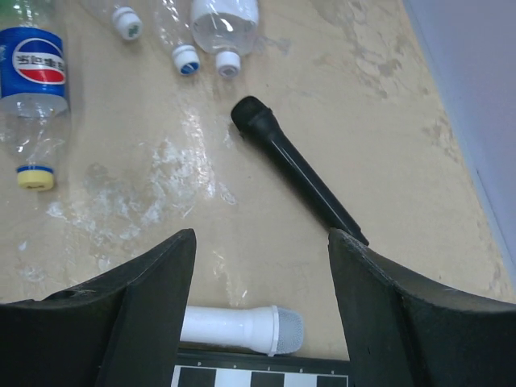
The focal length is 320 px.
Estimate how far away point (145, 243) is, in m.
0.35
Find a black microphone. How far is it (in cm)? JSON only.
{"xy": [255, 120], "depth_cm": 36.9}
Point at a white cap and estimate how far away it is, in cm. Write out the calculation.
Pixel: (126, 20)
Endpoints: (117, 30), (137, 17)
Size in the image = sqrt((137 - 117)^2 + (30 - 17)^2) = 24 px
Real size ≈ 2.8 cm
Depth = focal length * real size / size in the image = 320 * 2.8 / 24 = 37.3 cm
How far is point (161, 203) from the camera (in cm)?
36.5
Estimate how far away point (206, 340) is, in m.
0.31
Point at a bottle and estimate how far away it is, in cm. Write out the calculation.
Pixel: (224, 24)
Endpoints: (194, 39), (255, 39)
Size in the image = 255 - 194 = 61 px
Real size ≈ 7.7 cm
Depth = focal length * real size / size in the image = 320 * 7.7 / 61 = 40.4 cm
